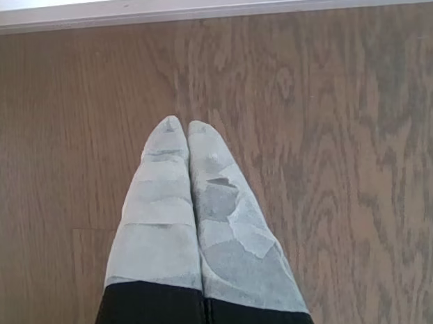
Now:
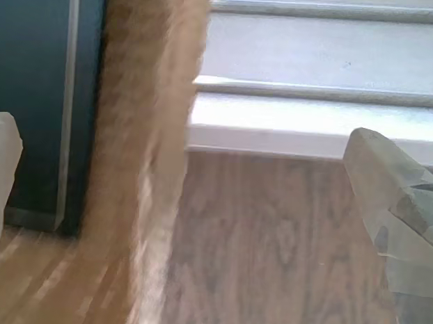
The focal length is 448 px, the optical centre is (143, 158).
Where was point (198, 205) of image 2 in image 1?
[219, 65]
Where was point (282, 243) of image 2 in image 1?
[282, 84]
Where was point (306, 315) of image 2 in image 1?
[306, 136]
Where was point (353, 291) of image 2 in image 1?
[339, 114]
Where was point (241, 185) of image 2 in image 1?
[249, 46]
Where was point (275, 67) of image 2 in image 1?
out of view
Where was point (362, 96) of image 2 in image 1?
out of view
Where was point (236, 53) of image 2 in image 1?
out of view
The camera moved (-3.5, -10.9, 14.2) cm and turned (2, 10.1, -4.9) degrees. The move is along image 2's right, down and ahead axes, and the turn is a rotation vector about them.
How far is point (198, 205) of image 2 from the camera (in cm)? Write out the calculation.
Match in image 1: (219, 65)
Lens distortion: small
Without the rotation = (219, 65) rotated by (-2, -10.1, 4.9) degrees = (146, 86)
Disparity in y = 86 − 205 = -119 px
Pixels from centre = 86 − 158 = -72 px
Depth = (focal length × move down − pixels from centre × move ahead) / disparity = (448 × (-10.9) − (-72) × 14.2) / (-119) = (-4883.2 − (-1022.4)) / (-119) = -3860.8 / (-119) = 32.4 cm
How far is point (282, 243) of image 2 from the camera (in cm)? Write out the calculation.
Match in image 1: (282, 84)
Lens distortion: small
Without the rotation = (282, 84) rotated by (-2, -10.1, 4.9) degrees = (204, 111)
Disparity in y = 111 − 243 = -132 px
Pixels from centre = 111 − 158 = -47 px
Depth = (focal length × move down − pixels from centre × move ahead) / disparity = (448 × (-10.9) − (-47) × 14.2) / (-132) = (-4883.2 − (-667.4)) / (-132) = -4215.8 / (-132) = 31.9 cm
